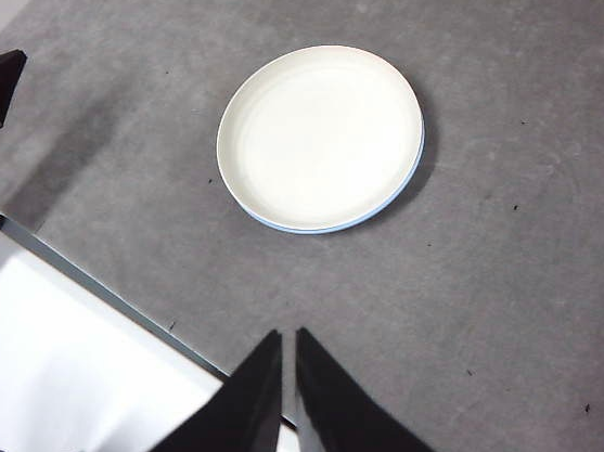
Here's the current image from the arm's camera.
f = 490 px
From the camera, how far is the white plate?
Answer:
19.7 in
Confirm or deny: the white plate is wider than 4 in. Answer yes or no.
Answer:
Yes
